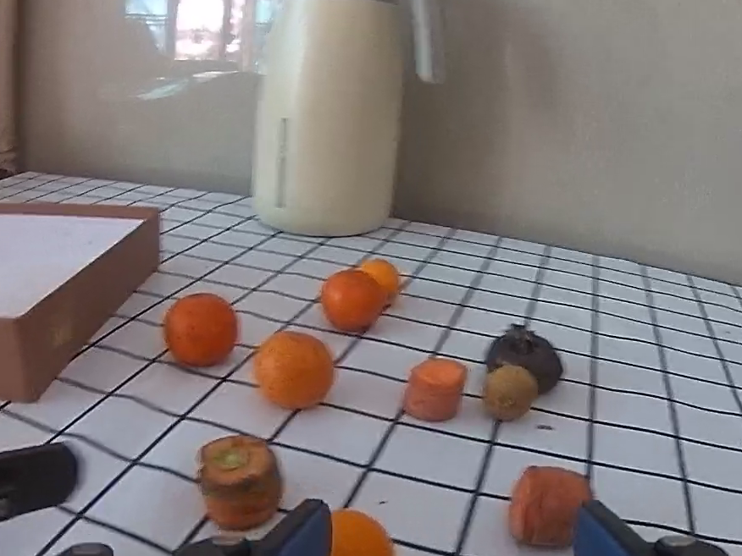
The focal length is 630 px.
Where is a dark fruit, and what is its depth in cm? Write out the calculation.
Location: (519, 344)
Endpoints: (493, 342), (562, 372)
Size in the image = √((562 − 493)² + (372 − 342)²) = 75 px
True size ≈ 4.1 cm
Depth = focal length × true size ÷ size in the image = 630 × 4.1 ÷ 75 = 34.4 cm
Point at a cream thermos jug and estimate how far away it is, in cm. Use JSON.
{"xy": [326, 130], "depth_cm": 51.1}
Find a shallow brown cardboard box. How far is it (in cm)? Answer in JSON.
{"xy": [11, 360], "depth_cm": 25.5}
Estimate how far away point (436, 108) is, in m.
0.620
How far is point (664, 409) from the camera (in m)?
0.349
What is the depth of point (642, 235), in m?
0.627
